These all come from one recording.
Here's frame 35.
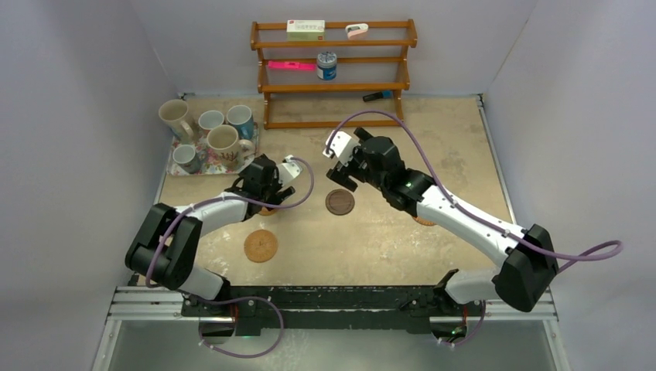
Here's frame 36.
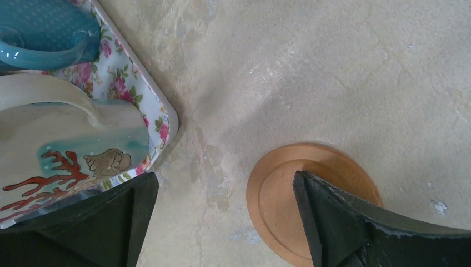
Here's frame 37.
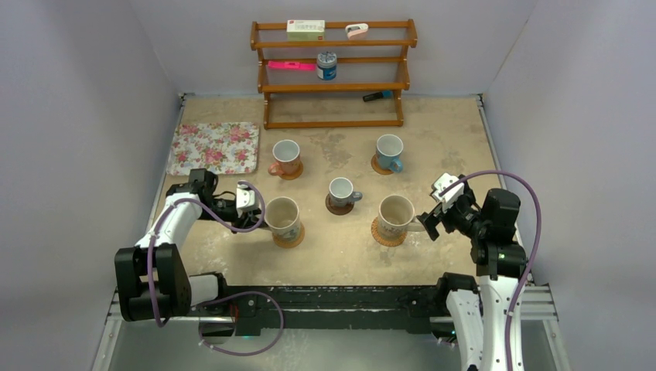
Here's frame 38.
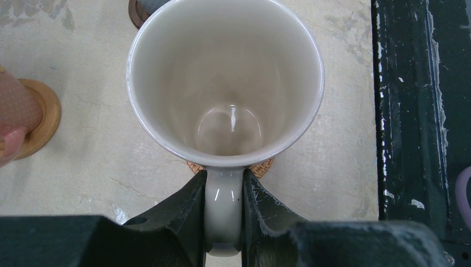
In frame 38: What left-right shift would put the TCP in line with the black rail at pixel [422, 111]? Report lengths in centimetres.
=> right: 21.2
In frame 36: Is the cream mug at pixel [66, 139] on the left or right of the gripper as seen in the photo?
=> left
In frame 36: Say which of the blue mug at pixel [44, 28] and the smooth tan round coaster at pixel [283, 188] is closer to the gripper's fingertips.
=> smooth tan round coaster
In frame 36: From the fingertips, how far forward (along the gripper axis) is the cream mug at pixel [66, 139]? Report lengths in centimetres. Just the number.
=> 3.1
